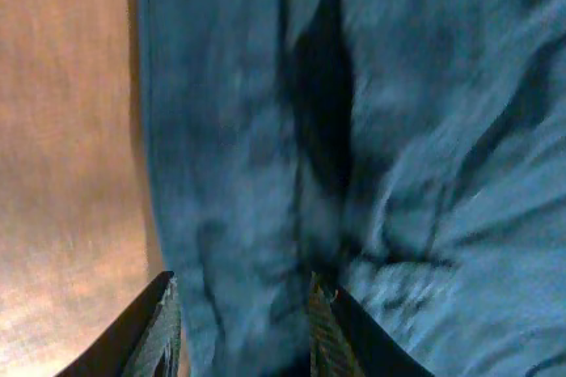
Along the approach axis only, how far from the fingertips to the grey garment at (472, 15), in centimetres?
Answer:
5.8 cm.
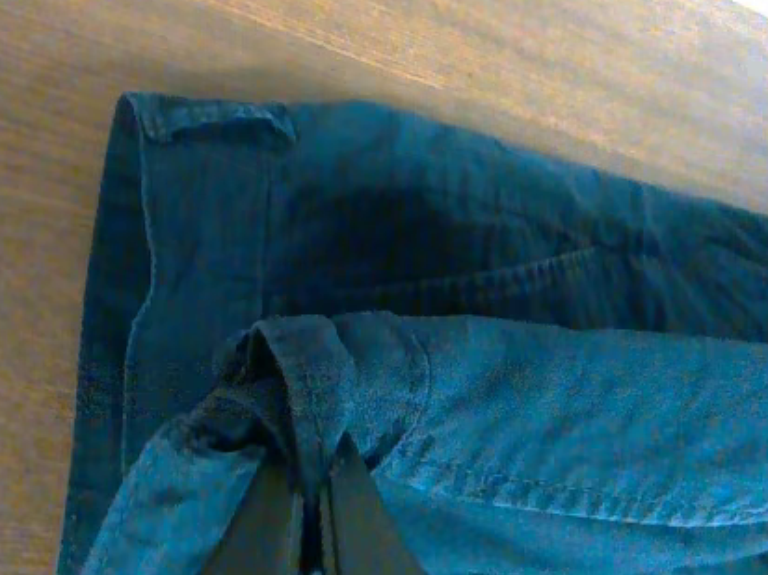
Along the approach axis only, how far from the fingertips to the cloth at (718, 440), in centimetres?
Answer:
9.8 cm.
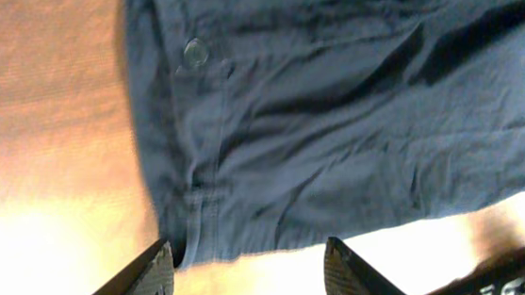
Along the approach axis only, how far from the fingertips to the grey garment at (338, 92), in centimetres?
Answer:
20.2 cm.
